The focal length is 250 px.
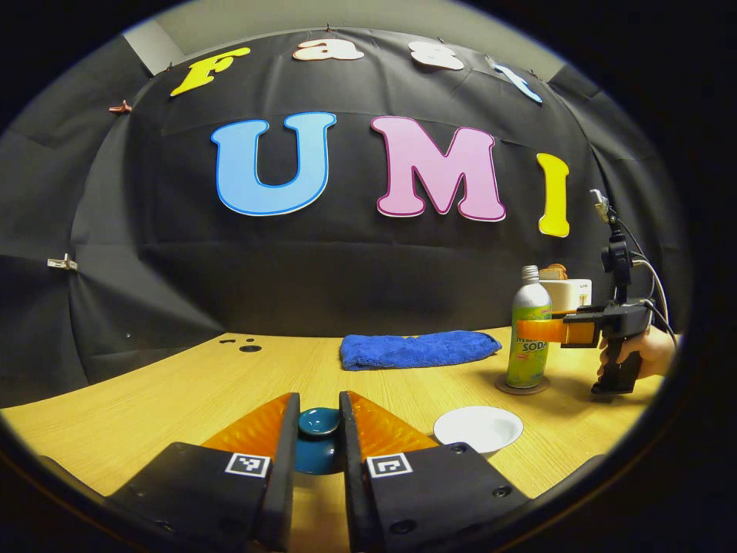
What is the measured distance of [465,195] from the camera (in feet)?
2.032

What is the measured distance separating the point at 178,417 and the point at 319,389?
0.218 metres

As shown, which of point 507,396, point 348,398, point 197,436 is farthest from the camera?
point 507,396

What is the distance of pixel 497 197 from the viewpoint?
627 millimetres

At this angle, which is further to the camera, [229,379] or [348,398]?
[229,379]

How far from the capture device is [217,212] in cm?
54.4

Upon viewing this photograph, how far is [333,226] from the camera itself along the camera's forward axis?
1.965ft

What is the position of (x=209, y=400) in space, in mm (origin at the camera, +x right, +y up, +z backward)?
(-211, -199, -246)

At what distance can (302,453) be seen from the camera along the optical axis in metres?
0.087

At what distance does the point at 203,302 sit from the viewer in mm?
584

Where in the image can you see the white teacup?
(477, 427)

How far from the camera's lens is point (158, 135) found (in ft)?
1.484

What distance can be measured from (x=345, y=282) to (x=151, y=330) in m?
0.618

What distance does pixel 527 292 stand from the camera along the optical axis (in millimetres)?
300

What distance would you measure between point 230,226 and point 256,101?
0.465 meters

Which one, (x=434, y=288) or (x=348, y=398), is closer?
(x=348, y=398)

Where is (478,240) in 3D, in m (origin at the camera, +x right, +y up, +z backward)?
(0.322, 0.115, -0.655)

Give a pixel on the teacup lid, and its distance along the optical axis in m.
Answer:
(318, 421), 0.107 m

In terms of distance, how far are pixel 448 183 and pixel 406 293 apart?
14.12 inches
